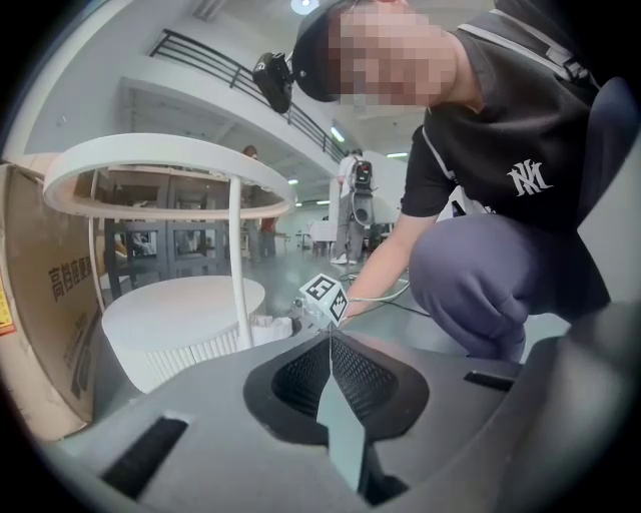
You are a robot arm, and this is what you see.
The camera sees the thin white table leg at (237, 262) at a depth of 172mm.
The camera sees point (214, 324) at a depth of 240mm.
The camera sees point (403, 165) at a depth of 3637mm.
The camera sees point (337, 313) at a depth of 297mm.
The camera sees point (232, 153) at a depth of 134mm.
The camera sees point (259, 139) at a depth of 2554mm.
